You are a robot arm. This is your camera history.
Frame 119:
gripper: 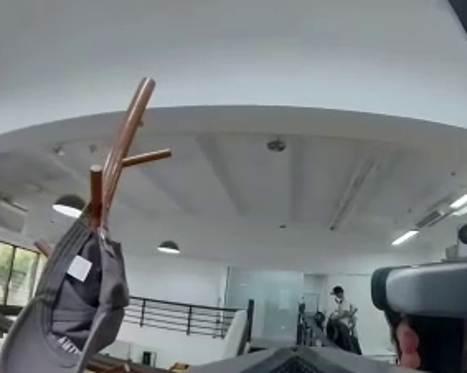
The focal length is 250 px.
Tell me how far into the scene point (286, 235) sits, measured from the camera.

about 6.57m

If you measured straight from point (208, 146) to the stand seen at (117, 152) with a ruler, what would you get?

about 3.67m

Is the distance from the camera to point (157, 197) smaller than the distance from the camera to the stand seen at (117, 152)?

no

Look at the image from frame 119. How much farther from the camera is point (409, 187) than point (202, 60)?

about 2.25m

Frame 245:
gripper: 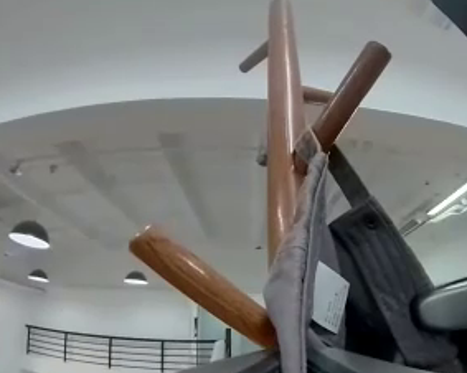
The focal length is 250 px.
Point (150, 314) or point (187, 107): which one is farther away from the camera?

point (150, 314)

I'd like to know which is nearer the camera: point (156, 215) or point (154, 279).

point (156, 215)

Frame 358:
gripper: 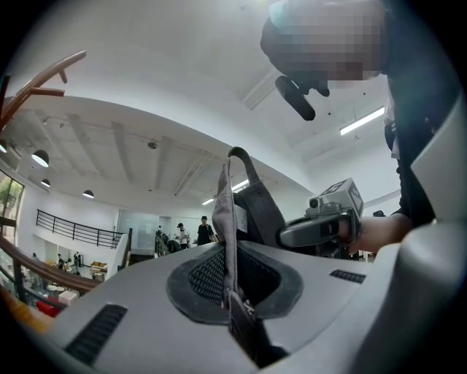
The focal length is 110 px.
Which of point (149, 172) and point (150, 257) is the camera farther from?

point (150, 257)

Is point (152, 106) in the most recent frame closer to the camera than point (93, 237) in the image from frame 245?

yes

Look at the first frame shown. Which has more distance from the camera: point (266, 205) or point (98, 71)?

point (266, 205)

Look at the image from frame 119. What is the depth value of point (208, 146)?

about 4.06m

